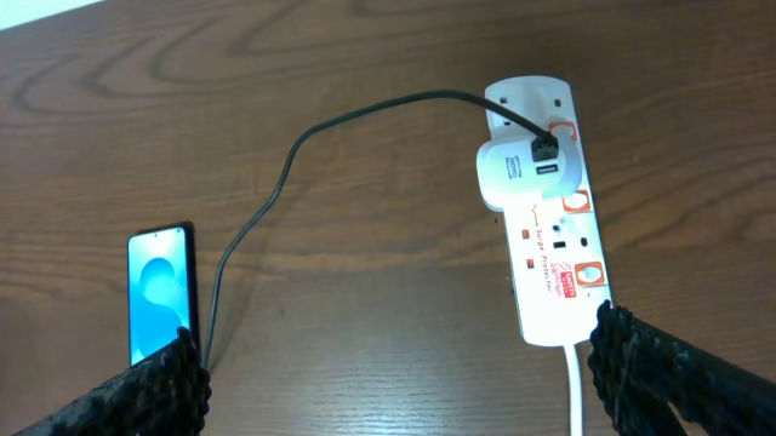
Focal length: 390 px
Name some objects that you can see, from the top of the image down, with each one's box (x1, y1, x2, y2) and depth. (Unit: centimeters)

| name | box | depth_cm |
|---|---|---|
| white power strip | [477, 76, 611, 436] | 26.5 |
| white USB charger | [477, 128, 582, 212] | 27.1 |
| smartphone | [127, 222, 200, 365] | 38.6 |

